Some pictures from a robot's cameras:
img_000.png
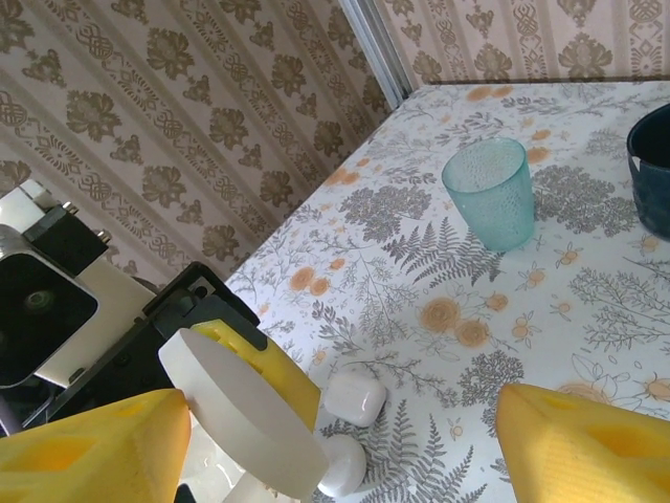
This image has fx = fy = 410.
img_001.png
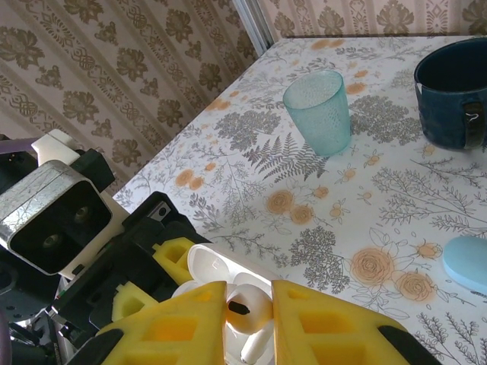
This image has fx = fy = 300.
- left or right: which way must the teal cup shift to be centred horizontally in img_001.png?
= left
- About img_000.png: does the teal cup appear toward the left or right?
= right
